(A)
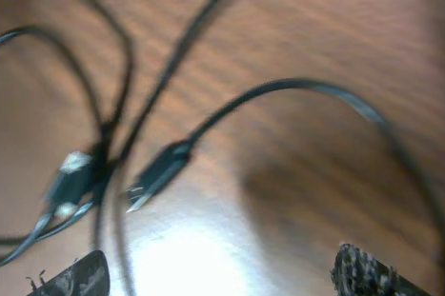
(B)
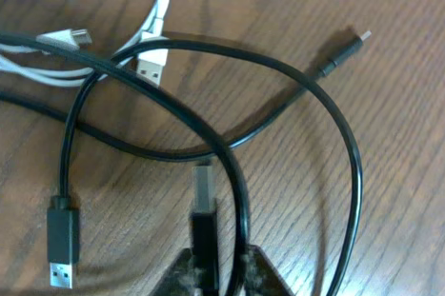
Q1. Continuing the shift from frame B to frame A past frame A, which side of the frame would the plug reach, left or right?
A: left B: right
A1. B

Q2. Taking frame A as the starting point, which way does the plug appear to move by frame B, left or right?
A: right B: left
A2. B

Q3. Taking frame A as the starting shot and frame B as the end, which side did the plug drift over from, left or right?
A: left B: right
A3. B

